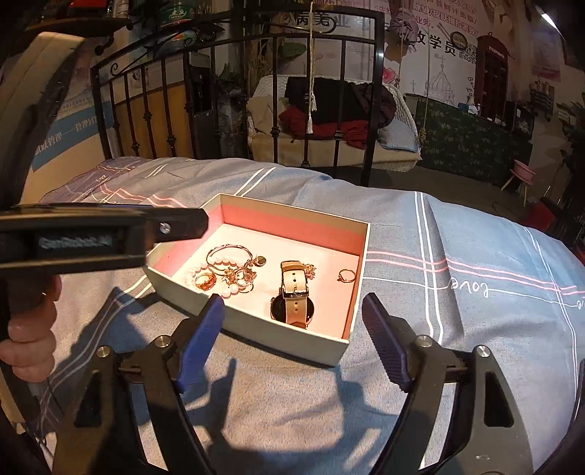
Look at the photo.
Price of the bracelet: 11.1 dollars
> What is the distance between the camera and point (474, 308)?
17.6 centimeters.
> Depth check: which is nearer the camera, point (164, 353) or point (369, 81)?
Point (164, 353).
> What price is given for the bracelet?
The bracelet's price is 11.1 dollars.
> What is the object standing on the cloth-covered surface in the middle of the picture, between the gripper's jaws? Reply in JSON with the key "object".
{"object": "open box"}
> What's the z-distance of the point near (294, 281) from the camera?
16.6 centimeters.
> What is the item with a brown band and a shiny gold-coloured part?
It looks like a wristwatch with a brown strap.
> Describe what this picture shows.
A gripper is held over a cloth-covered table where an open white box with a pink lining holds a watch and some jewellery, with a black metal bed frame and a decorated wall behind.
